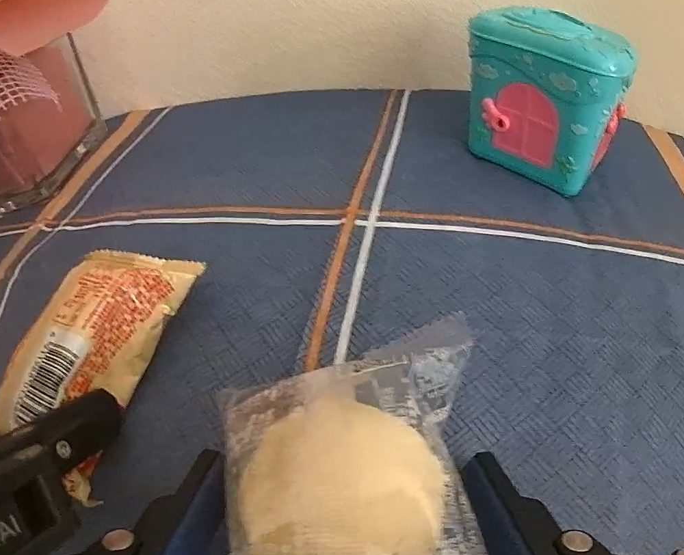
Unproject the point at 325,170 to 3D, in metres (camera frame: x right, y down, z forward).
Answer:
(-0.009, -0.057, 0.218)

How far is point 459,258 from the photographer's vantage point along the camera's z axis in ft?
0.546

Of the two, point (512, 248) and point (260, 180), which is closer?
point (512, 248)

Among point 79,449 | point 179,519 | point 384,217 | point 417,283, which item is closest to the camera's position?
point 179,519

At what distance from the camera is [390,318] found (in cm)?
14.9

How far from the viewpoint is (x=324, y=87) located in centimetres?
30.3

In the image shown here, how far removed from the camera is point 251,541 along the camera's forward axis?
71 millimetres

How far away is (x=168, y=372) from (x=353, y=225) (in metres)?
0.098

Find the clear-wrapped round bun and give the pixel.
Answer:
[336,512]

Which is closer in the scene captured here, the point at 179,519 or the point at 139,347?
the point at 179,519

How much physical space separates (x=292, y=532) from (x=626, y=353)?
0.434 feet

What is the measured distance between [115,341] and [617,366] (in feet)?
0.576

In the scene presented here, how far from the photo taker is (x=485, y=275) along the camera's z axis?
15.9cm

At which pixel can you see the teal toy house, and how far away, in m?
[548, 102], 0.168 m

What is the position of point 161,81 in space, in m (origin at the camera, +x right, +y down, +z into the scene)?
(-0.152, -0.175, 0.313)

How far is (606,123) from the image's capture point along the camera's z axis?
0.541 feet

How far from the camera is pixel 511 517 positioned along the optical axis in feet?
0.236

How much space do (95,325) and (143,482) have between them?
55mm

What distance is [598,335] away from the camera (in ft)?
0.446
